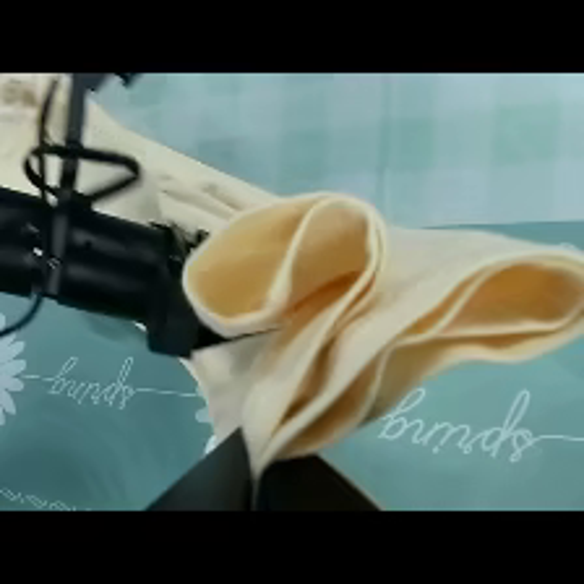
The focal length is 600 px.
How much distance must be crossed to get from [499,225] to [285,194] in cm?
15.9

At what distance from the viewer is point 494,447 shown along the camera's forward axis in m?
0.380

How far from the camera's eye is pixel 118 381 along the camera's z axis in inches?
20.56

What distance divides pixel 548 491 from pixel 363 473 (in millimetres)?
115

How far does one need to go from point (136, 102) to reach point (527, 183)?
1.117 ft

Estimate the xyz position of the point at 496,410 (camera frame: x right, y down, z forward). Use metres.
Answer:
(0.155, 0.055, 0.382)

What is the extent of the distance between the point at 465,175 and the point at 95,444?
372mm

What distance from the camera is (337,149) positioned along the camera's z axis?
448mm

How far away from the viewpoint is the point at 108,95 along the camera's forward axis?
55.9cm

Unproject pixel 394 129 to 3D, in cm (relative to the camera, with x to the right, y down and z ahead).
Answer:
(10.1, -14.0, 42.9)

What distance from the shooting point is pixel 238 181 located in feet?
1.577

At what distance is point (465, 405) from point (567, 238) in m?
0.122

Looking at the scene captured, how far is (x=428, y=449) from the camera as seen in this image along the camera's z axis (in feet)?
1.305

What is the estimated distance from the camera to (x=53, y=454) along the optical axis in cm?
55.0

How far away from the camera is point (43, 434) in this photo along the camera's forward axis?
558 mm

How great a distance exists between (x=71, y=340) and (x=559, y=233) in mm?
407

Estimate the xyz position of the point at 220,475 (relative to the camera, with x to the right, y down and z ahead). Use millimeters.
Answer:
(-8, 37, 147)

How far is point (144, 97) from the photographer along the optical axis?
21.14 inches
